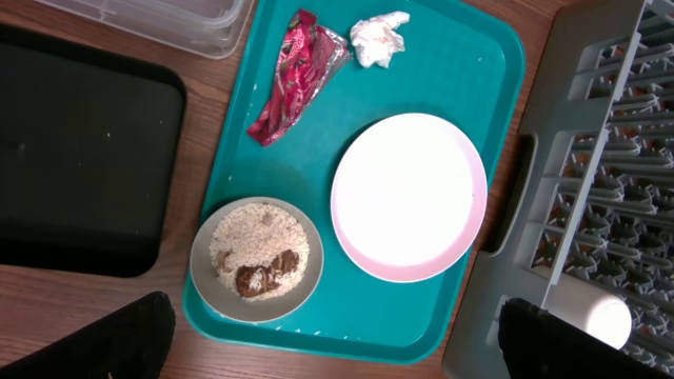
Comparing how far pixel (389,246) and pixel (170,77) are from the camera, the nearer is pixel (170,77).
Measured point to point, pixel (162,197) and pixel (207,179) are 5cm apart.
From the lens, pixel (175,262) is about 34cm away.
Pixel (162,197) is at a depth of 33cm.
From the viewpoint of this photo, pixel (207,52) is 32cm away.
